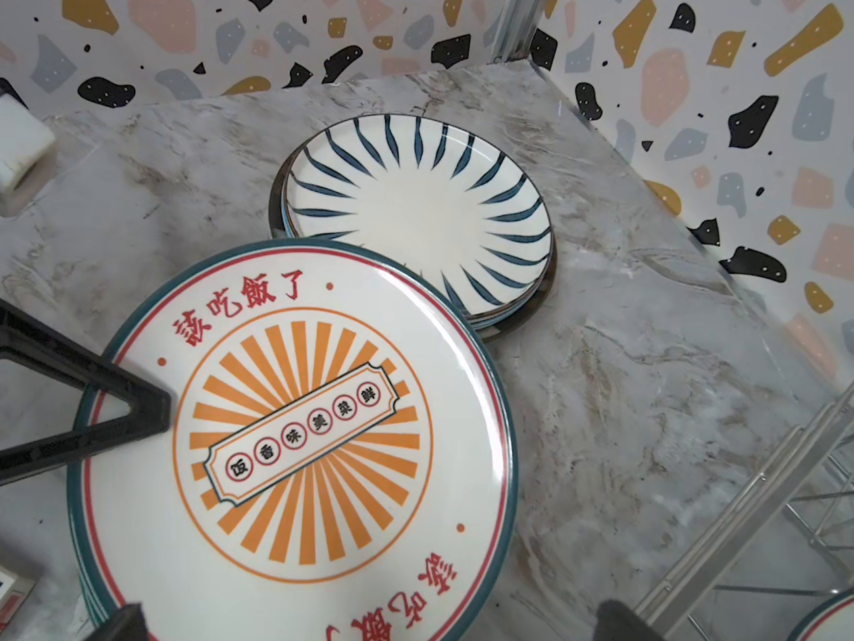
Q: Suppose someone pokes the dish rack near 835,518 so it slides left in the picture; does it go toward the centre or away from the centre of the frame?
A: toward the centre
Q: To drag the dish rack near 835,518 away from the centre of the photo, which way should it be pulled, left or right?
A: right
